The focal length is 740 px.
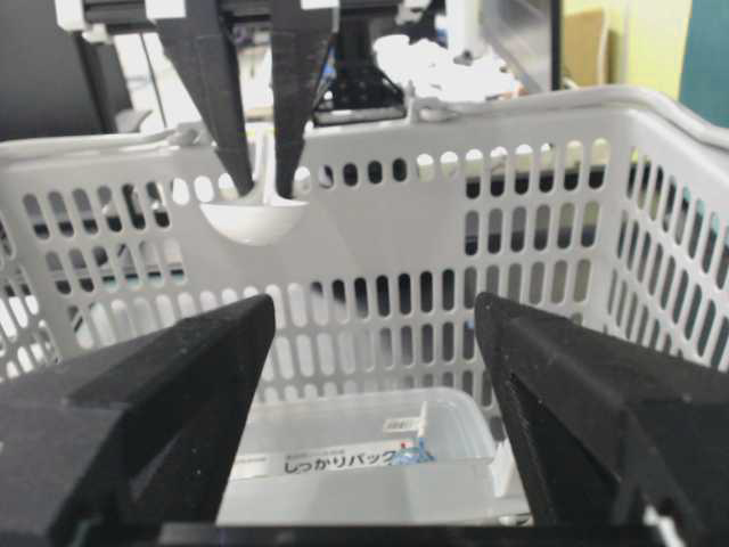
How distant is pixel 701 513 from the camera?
0.077 m

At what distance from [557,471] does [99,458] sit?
0.241 ft

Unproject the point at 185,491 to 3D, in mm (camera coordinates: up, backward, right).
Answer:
(-33, -118, -28)

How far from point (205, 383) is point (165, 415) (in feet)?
0.053

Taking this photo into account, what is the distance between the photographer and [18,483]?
0.079 metres

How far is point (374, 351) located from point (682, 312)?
0.162 m

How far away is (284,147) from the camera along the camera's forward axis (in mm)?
268

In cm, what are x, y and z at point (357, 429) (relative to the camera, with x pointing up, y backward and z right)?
(-8.4, -42.7, -0.2)

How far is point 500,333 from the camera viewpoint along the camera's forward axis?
137 mm

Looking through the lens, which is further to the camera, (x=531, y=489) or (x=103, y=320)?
(x=103, y=320)

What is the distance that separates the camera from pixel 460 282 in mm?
398

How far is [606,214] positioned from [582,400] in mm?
319

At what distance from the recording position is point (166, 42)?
260 mm

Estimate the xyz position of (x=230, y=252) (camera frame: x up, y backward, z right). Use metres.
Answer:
(0.016, -0.382, -0.067)

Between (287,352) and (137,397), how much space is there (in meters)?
0.320

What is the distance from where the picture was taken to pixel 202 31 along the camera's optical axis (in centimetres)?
25.8

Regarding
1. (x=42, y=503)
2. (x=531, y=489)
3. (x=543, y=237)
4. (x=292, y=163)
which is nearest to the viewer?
(x=42, y=503)

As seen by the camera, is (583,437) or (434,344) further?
(434,344)

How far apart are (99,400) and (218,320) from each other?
42 mm

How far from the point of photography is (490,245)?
14.97 inches

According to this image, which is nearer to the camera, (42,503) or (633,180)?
(42,503)

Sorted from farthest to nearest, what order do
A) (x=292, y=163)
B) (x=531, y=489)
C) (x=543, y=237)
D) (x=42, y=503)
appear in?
(x=543, y=237) → (x=292, y=163) → (x=531, y=489) → (x=42, y=503)

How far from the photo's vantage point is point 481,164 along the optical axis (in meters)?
0.370
